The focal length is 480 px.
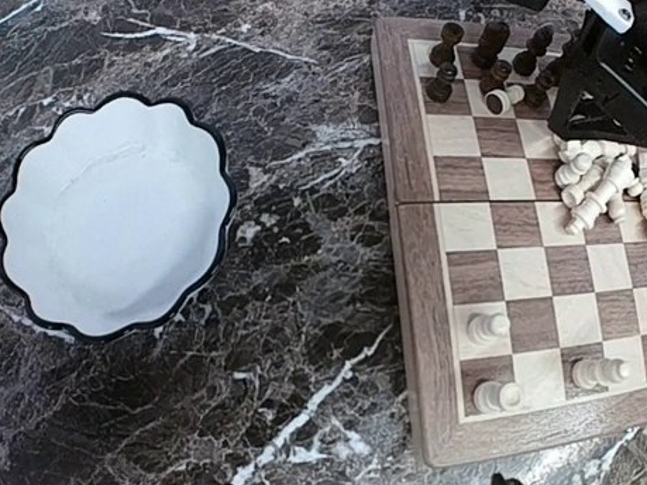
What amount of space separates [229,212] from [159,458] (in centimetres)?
14.1

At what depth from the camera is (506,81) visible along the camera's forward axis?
29.9cm

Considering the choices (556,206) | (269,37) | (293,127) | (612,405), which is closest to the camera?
(612,405)

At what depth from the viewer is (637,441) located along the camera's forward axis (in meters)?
0.250

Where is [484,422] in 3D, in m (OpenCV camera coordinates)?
(0.083, 0.093, 0.230)

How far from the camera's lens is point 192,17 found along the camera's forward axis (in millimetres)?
335

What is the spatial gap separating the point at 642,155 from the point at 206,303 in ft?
0.968

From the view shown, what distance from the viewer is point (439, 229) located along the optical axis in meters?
0.261

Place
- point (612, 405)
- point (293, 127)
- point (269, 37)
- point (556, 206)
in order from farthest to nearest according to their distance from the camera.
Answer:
point (269, 37)
point (293, 127)
point (556, 206)
point (612, 405)

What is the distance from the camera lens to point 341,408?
25.4 centimetres

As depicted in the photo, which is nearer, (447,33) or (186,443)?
(186,443)

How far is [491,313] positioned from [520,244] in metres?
0.046

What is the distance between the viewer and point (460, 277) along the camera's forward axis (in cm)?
25.4

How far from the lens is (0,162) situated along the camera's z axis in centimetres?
29.1

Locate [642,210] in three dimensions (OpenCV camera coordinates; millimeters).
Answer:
(207, -22, 268)

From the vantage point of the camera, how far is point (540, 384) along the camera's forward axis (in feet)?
0.777

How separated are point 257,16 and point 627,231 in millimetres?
303

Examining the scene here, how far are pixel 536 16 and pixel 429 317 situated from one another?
0.945 ft

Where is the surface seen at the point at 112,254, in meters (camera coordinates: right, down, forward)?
(-0.124, 0.007, 0.266)

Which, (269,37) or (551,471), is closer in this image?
(551,471)

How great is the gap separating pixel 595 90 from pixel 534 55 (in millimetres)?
123

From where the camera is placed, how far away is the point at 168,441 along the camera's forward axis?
243 millimetres

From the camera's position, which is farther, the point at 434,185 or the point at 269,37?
the point at 269,37
